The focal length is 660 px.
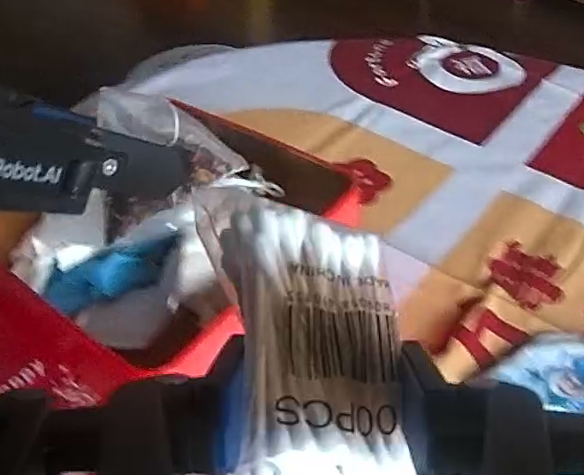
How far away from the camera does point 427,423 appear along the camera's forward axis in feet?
0.335

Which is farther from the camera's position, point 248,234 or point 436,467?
point 248,234

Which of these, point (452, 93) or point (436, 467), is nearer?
point (436, 467)

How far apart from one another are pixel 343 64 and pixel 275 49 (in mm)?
77

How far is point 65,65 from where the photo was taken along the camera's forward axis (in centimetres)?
171.7

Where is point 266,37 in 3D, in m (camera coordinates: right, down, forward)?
(-0.074, -0.546, 1.754)

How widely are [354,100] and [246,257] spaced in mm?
457

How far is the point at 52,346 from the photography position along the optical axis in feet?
1.206

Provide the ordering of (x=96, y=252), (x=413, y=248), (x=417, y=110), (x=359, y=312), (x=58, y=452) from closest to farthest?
(x=58, y=452) < (x=359, y=312) < (x=96, y=252) < (x=413, y=248) < (x=417, y=110)

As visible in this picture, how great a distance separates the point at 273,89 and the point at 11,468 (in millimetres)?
551

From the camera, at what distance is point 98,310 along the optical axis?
15.51 inches

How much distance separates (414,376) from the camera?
0.117m

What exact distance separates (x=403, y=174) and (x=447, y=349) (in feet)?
0.568

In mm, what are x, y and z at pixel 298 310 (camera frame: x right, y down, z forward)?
(1, 15, 137)

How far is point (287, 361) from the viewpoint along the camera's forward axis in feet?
0.428

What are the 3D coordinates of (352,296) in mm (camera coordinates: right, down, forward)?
(13, 13, 143)

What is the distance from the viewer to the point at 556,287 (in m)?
0.407

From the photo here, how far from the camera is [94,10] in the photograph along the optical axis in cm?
196.0

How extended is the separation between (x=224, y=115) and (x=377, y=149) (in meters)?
0.140

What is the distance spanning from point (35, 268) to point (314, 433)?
0.316 metres

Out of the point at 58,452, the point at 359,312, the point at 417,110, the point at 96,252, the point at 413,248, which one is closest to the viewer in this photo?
the point at 58,452

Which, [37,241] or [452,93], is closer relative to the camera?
[37,241]

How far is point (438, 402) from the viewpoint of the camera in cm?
10.2
